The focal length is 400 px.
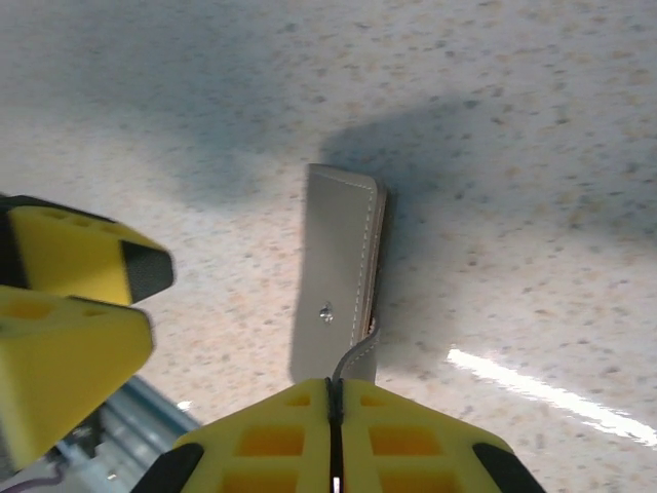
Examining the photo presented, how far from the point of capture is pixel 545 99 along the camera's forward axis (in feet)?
0.45

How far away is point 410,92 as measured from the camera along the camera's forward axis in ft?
0.54

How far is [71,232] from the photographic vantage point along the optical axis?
0.513 feet

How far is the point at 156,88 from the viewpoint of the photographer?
0.26 metres

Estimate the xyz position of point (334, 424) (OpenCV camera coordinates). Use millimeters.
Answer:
(1, 30, 70)

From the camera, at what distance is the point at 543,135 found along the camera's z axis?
0.14 metres

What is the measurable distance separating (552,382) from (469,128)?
0.10 metres

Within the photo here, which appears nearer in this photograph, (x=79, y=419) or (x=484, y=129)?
(x=79, y=419)

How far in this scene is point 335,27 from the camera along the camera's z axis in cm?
17.8

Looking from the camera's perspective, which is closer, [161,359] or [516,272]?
[516,272]

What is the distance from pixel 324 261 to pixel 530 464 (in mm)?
118

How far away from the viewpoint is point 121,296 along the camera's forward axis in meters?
0.17

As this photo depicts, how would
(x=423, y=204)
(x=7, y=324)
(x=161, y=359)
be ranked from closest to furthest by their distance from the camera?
(x=7, y=324), (x=423, y=204), (x=161, y=359)

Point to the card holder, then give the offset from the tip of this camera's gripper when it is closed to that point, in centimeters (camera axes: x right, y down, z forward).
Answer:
(334, 267), offset (0.0, -2.7, 8.6)

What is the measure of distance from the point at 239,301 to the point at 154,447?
0.594 ft

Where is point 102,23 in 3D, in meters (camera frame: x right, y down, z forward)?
(-0.159, -0.159, 0.278)

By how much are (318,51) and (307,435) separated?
171mm

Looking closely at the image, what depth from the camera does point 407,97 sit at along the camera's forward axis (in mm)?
165
